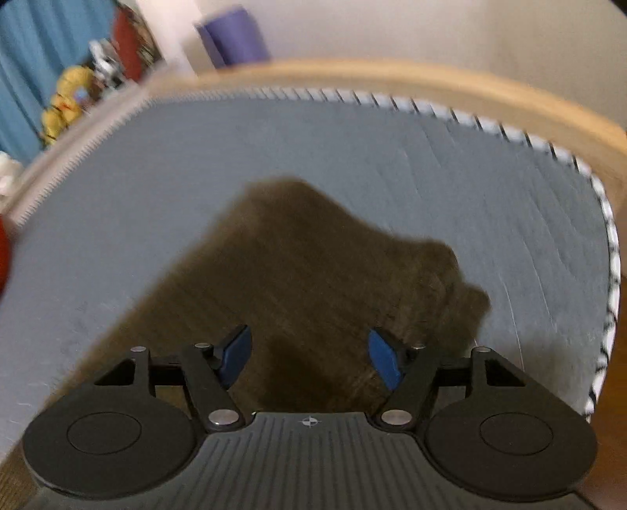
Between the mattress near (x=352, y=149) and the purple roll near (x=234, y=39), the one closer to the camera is the mattress.
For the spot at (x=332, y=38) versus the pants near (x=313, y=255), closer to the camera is the pants near (x=313, y=255).
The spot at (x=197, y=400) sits 6.3 centimeters from the camera.
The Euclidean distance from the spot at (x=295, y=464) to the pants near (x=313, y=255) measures 18.1 centimeters.
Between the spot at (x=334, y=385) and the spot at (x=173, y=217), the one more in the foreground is the spot at (x=334, y=385).
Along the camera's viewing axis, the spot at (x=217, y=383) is 7.1 centimeters out.
